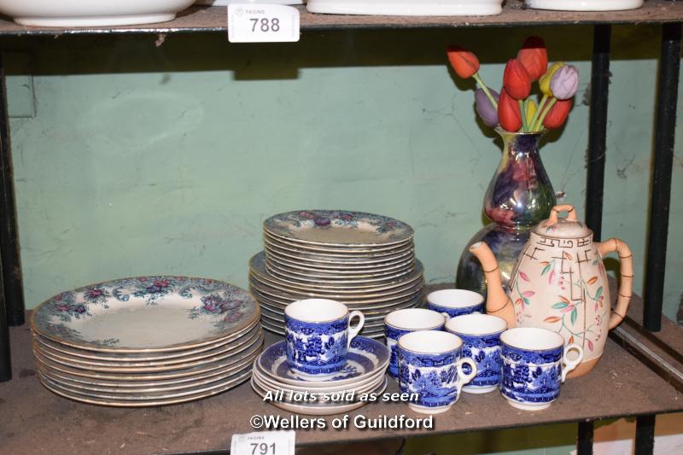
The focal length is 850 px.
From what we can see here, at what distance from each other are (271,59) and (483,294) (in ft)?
1.84

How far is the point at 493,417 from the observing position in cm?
115

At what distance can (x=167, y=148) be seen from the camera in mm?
1532

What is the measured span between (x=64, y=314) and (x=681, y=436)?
1.38 meters

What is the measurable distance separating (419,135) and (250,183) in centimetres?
33

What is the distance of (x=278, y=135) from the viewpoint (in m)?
1.56

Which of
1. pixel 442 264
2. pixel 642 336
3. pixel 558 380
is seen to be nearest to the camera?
pixel 558 380

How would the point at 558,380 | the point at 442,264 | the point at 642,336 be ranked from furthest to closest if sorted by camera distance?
the point at 442,264 > the point at 642,336 > the point at 558,380

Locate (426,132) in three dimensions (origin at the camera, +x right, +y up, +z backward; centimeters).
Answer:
(16, 18, -161)

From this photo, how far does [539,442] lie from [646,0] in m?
0.99

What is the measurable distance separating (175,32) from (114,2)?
9 cm

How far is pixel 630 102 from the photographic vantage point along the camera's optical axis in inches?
65.5

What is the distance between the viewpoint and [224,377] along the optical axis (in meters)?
1.19

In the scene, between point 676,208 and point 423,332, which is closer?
point 423,332

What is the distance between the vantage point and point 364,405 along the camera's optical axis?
46.1 inches

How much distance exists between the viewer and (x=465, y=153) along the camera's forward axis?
164cm

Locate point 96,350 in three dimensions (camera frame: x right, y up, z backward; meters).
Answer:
(-0.33, -0.16, -1.13)

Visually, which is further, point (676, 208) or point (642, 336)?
point (676, 208)

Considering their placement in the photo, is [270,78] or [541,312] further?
[270,78]

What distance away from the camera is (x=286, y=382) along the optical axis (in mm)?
1143

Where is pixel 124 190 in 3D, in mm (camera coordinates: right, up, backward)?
(-396, 67, -1542)

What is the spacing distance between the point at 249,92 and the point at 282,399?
625 millimetres

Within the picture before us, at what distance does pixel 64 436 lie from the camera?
110cm
